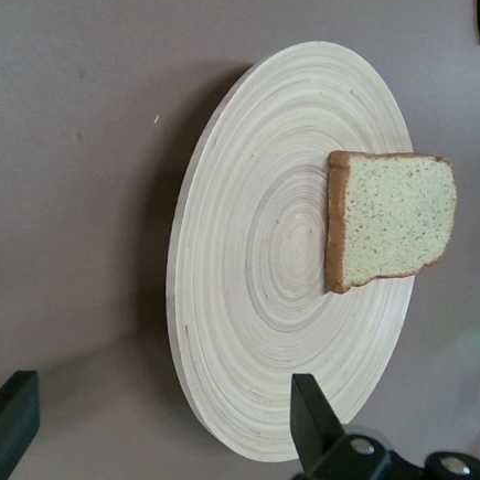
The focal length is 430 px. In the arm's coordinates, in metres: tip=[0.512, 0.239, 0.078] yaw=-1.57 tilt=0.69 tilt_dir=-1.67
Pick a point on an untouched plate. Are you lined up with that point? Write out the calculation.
Untouched plate: pixel (254, 320)
Spot straight below the gripper: (76, 320)
Offset right in the picture ≈ 0.124 m
Offset up in the picture ≈ -0.030 m
Picture right, in the arm's axes = (cos(yaw), sin(yaw)) = (cos(-1.57), sin(-1.57)) = (0.001, -1.000)
Picture up, in the arm's axes = (-sin(yaw), cos(yaw)) = (1.000, 0.001)
Move = offset right · picture right + offset up · picture up = 0.124 · (0.001, -1.000) + (-0.030) · (1.000, 0.001) = (-0.030, -0.124) m
Goal = tip + move = (0.512, 0.239) + (-0.030, -0.124) = (0.482, 0.115) m
Length of the move = √((-0.030)² + (-0.124)²) = 0.128 m
Lined up (within 0.02 m)? 0.128 ≥ 0.02, so no
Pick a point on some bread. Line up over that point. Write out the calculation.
Bread: pixel (392, 203)
Spot straight below the gripper: (76, 320)
Offset right in the picture ≈ 0.265 m
Offset up in the picture ≈ 0.043 m
Picture right, in the arm's axes = (cos(yaw), sin(yaw)) = (cos(-1.57), sin(-1.57)) = (0.001, -1.000)
Picture up, in the arm's axes = (-sin(yaw), cos(yaw)) = (1.000, 0.001)
Move = offset right · picture right + offset up · picture up = 0.265 · (0.001, -1.000) + 0.043 · (1.000, 0.001) = (0.043, -0.265) m
Goal = tip + move = (0.512, 0.239) + (0.043, -0.265) = (0.555, -0.026) m
Length of the move = √(0.043² + (-0.265)²) = 0.268 m
Lined up before the move (within 0.02 m)? 0.268 ≥ 0.02, so no
